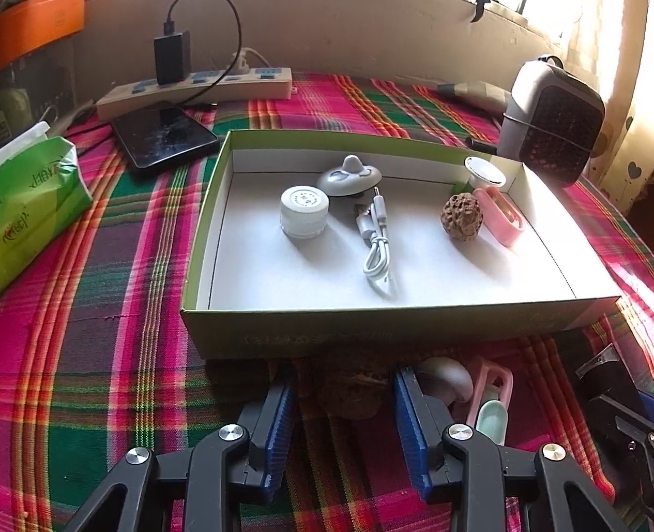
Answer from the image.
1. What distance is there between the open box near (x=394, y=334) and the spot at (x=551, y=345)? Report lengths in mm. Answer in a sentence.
It's about 109 mm.
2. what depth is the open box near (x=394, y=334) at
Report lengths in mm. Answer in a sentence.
The camera is 123 mm from the open box near (x=394, y=334).
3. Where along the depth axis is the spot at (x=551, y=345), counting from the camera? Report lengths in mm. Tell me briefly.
About 149 mm from the camera.
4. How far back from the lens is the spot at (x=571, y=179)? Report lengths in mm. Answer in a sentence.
It's about 273 mm away.
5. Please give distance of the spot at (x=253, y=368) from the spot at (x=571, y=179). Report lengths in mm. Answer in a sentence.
They're about 367 mm apart.
